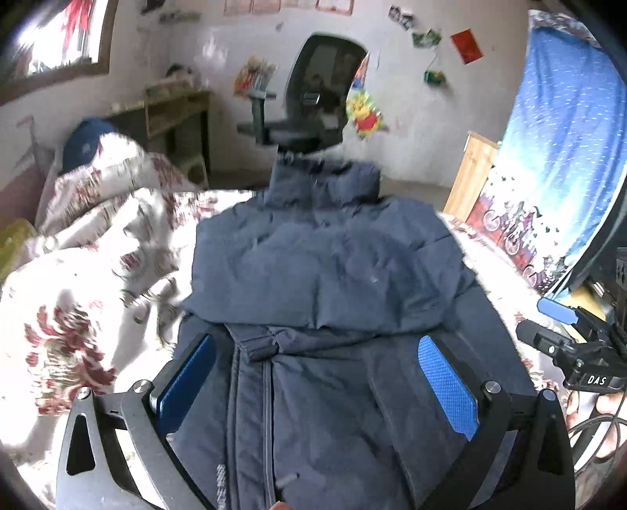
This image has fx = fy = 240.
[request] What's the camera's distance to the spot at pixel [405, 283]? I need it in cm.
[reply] 32.0 cm from the camera.
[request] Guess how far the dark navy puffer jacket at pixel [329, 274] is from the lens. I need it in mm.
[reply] Depth: 308 mm.
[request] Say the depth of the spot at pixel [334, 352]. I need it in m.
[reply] 0.243 m.
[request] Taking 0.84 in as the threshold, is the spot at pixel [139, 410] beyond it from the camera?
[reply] Yep
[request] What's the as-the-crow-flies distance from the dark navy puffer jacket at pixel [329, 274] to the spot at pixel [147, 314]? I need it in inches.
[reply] They're about 9.9 in apart.
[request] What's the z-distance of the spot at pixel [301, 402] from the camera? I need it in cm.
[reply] Depth: 19.0 cm.
